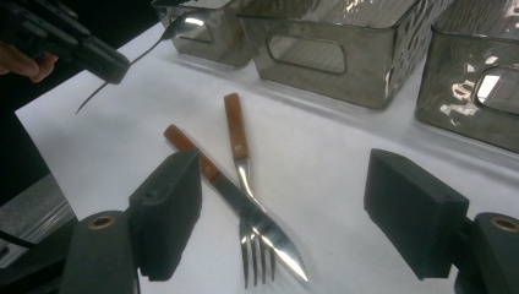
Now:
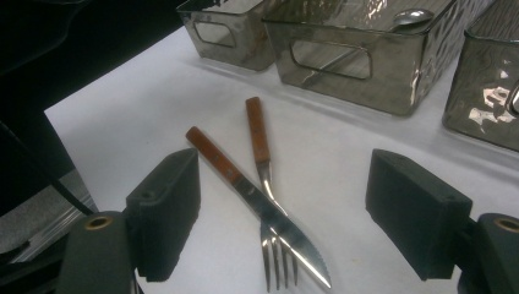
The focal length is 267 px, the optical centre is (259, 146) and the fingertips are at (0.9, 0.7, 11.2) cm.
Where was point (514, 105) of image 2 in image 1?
[479, 98]
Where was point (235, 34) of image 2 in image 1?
[212, 30]
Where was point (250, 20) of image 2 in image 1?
[226, 15]
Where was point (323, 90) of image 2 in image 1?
[301, 85]
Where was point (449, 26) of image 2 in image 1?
[420, 20]
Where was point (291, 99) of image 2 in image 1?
[270, 95]
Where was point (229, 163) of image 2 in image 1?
[207, 161]
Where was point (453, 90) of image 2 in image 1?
[423, 83]
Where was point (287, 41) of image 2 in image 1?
[263, 36]
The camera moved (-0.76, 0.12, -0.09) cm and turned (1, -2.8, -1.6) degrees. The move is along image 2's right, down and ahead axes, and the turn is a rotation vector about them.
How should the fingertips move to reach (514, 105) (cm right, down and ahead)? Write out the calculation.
In image 1: (479, 98)
Lens distortion: small
Without the rotation = (479, 98) rotated by (-1, 2.8, 1.6) degrees = (502, 107)
Shift in x = 502 - 514 = -12 px
Pixels from centre = 502 - 259 = 243 px
Depth = (focal length * move right - pixels from centre * move ahead) / shift = (267 * (-0.76) - 243 * (-0.09)) / (-12) = (-202.92 - (-21.87)) / (-12) = -181.05 / (-12) = 15.1 cm
Right of the camera ~ 14.6 cm
Down from the camera ~ -2.3 cm
Offset = (right, down, depth) - fingertips = (14.6, -2.3, 15.1) - (0.9, 0.7, 11.2) = (13.7, -3.0, 3.9) cm
Would the fingertips close on that exact spot? no
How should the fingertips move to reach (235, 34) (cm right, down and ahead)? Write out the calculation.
In image 1: (212, 30)
Lens distortion: small
Without the rotation = (212, 30) rotated by (-1, 2.8, 1.6) degrees = (229, 35)
Shift in x = 229 - 235 = -6 px, too small to triangulate
Estimated depth ~ 32.3 cm
Right of the camera = (x - centre x) * depth / focal length = (235 - 259) * 32.3 / 267 = -2.9 cm
Down from the camera = (y - centre y) * depth / focal length = (34 - 146) * 32.3 / 267 = -13.5 cm
Offset = (right, down, depth) - fingertips = (-2.9, -13.5, 32.3) - (0.9, 0.7, 11.2) = (-3.8, -14.2, 21.1) cm
Would the fingertips close on that exact spot? no
